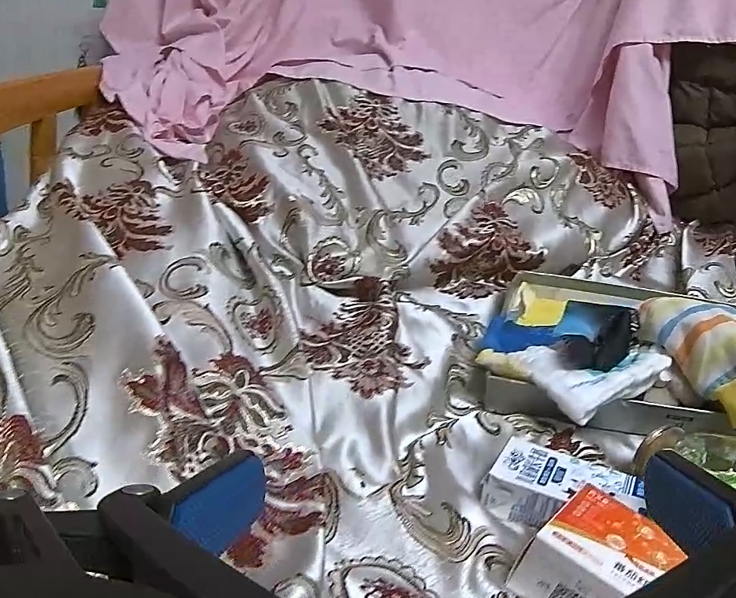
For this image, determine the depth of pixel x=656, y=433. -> 15.6 in.
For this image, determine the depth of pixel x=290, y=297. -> 23.8 in.
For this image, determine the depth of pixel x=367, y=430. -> 16.0 in.
